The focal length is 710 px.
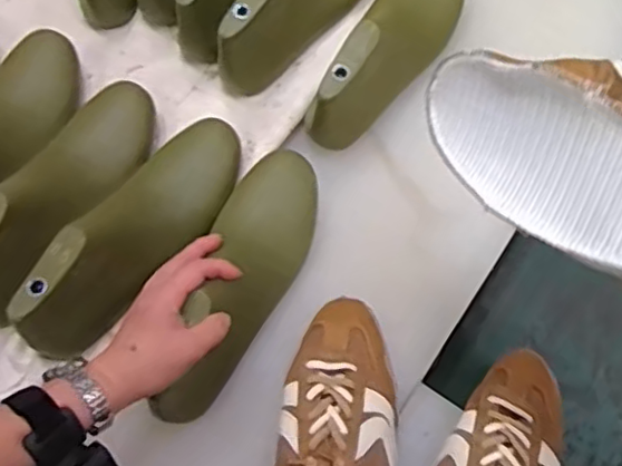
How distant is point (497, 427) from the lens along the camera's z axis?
54.2 cm

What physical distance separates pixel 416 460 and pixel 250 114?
36.4 cm

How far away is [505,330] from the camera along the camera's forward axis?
0.67 m

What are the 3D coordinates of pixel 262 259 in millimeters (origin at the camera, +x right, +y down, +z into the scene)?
(-43, 23, 633)

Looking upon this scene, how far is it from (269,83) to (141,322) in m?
0.31

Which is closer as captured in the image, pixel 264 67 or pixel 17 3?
pixel 264 67

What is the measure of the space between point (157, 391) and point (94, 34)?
1.399 ft

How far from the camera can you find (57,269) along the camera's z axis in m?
0.56

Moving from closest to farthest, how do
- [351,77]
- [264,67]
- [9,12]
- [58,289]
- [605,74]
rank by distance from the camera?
[605,74] → [58,289] → [351,77] → [264,67] → [9,12]

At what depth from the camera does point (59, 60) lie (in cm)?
71.0

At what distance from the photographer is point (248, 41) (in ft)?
2.23

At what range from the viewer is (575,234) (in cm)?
36.9

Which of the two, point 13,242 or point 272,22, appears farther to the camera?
point 272,22

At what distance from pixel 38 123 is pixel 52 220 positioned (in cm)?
12.0

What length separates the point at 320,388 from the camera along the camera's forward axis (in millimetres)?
558

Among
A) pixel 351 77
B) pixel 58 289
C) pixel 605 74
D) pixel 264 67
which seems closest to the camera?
pixel 605 74

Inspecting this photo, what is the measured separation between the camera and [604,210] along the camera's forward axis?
1.168 ft

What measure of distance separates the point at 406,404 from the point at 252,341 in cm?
14.4

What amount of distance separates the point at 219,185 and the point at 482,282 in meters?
0.26

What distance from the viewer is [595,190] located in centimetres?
36.0

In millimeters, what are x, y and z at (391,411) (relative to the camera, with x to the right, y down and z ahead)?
(65, 145, 568)

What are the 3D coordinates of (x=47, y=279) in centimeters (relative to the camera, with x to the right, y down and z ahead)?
(-20.4, 3.6, 56.1)

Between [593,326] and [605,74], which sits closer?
[605,74]
